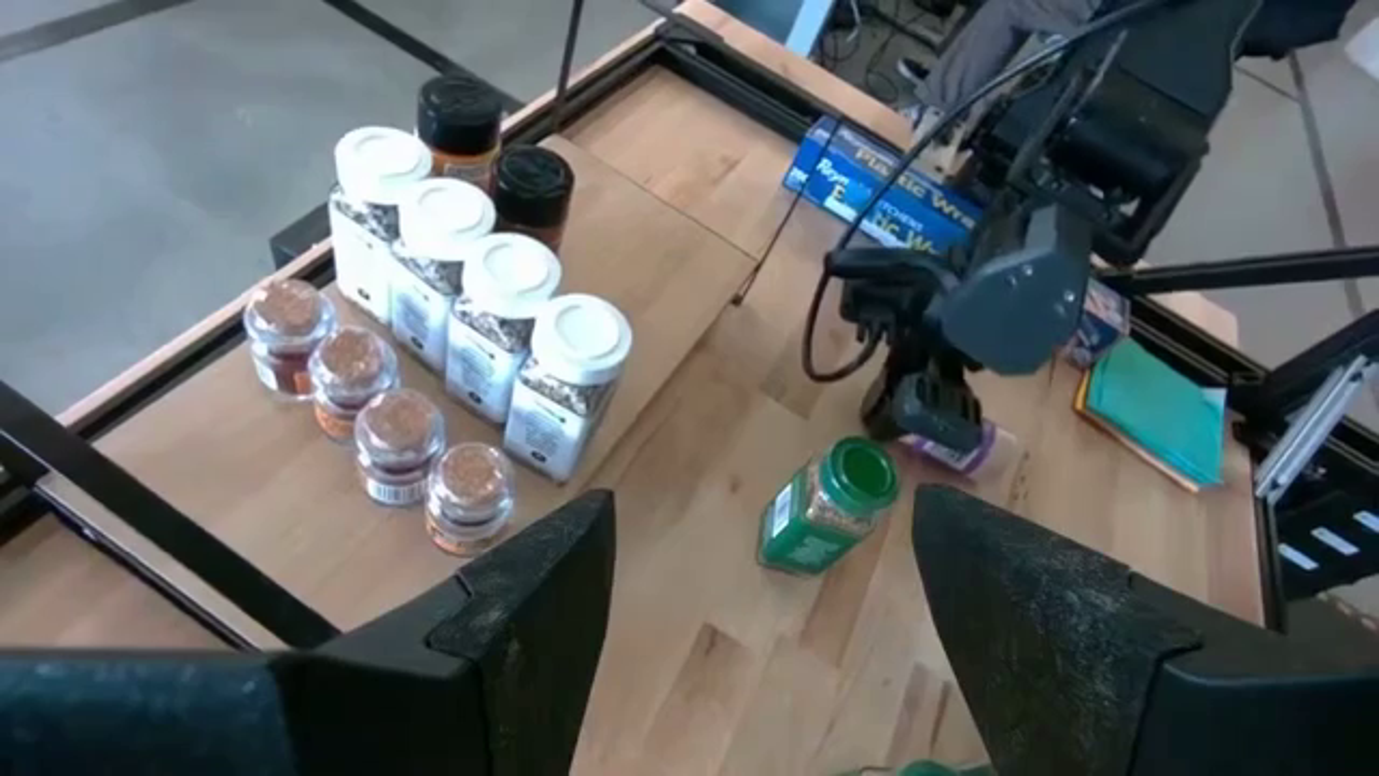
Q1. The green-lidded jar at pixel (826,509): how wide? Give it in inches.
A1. About 2.1 inches across.

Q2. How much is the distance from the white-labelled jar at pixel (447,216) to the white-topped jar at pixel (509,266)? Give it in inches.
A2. Around 1.6 inches.

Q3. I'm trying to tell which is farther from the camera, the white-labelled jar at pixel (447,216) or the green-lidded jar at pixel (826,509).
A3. The more distant is the green-lidded jar.

